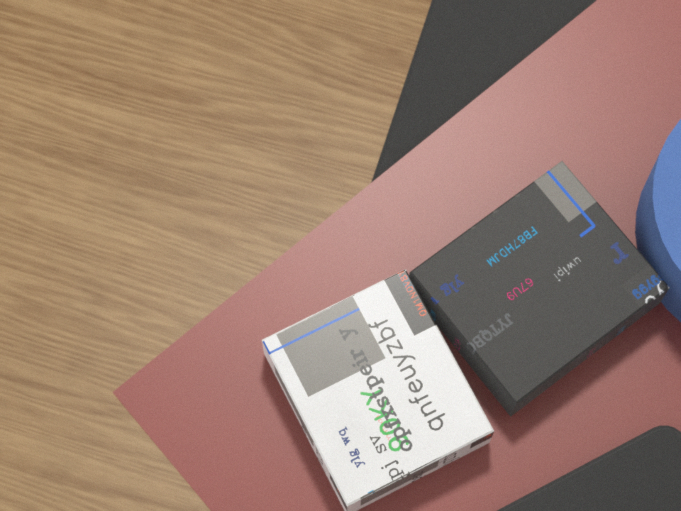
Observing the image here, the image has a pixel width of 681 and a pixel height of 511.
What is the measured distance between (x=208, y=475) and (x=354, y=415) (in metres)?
0.073

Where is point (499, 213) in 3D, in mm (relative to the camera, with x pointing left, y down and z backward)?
(-71, -18, -765)

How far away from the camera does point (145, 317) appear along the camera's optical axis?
1649 mm

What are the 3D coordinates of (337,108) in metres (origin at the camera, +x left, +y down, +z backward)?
(0.003, -0.146, -1.713)

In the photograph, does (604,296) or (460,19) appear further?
(460,19)

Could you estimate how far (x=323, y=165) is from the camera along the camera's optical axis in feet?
5.562

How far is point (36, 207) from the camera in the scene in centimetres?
168.3

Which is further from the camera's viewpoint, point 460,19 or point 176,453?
point 460,19

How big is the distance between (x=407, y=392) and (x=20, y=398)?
37.28 inches

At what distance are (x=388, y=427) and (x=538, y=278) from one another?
0.094 m

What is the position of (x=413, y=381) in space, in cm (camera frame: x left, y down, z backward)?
(-3.2, 5.4, -74.4)

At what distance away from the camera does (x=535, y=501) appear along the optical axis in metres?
0.746

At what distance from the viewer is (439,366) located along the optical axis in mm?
745

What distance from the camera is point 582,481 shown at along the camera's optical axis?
0.748m

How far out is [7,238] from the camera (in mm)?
1674

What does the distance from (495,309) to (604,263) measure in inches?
2.08

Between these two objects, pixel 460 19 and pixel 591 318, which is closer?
pixel 591 318

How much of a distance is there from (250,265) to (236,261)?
0.014 m

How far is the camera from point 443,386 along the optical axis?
743 mm

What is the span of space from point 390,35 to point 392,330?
1019 mm

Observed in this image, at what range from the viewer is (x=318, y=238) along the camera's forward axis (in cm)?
79.1
